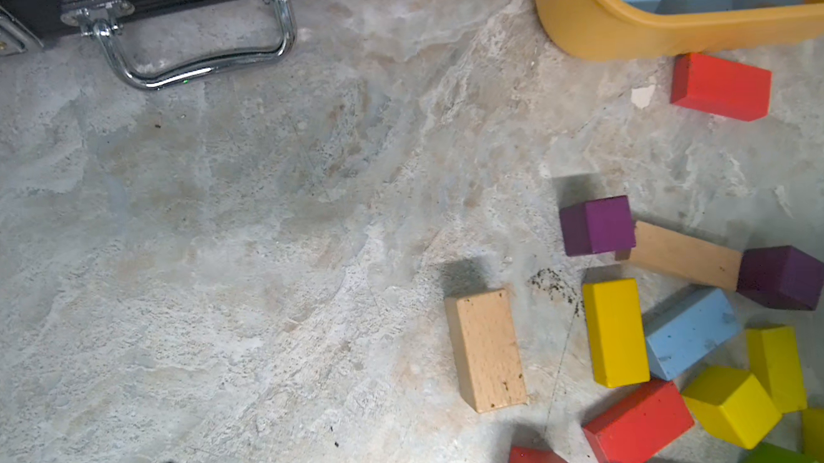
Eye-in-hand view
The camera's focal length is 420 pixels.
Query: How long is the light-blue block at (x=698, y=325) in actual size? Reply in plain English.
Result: The maximum extent of the light-blue block at (x=698, y=325) is roughly 2.5 in.
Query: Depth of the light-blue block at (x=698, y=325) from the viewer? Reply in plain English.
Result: The light-blue block at (x=698, y=325) has a depth from the camera of 10.4 in.
